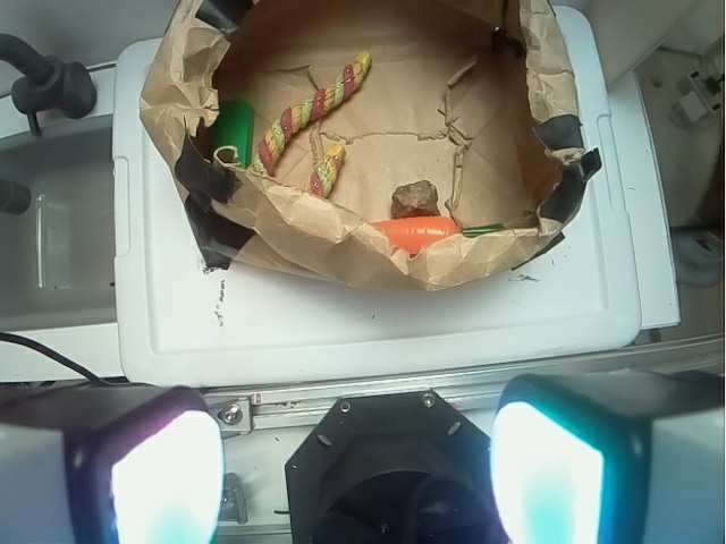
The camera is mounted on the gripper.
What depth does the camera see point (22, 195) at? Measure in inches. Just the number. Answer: 12.3
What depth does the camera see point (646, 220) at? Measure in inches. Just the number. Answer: 11.3
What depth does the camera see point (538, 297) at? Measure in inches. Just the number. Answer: 11.3
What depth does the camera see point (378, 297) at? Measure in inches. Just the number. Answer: 11.4
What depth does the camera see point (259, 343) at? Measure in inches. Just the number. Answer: 11.5
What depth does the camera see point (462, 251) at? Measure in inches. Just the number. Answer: 7.4
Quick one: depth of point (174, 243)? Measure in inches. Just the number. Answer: 11.8
